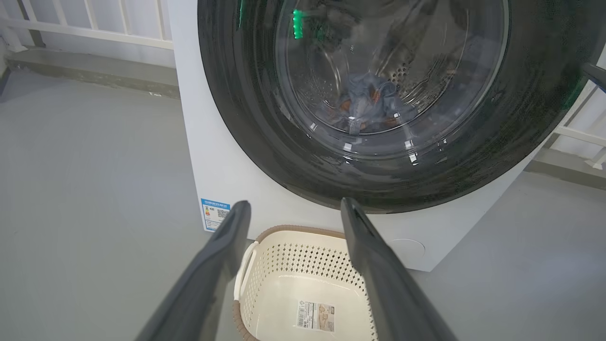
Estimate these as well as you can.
Input: dist the point at (343, 186) to the door near (236, 95) in metres? Digits only.
Output: 0.221
Input: the door near (236, 95) further from lens than the point at (154, 273)
(yes/no)
Output: no
Input: Distance of the point at (502, 287) from camera < 1 meter? (yes/no)
Output: yes
Input: I'd like to know which is nearer the camera: the point at (246, 118) or the point at (54, 159).
Output: point at (246, 118)
Input: How far does the point at (278, 71) sit from the point at (278, 114) in metres? Digits only.
Output: 0.062
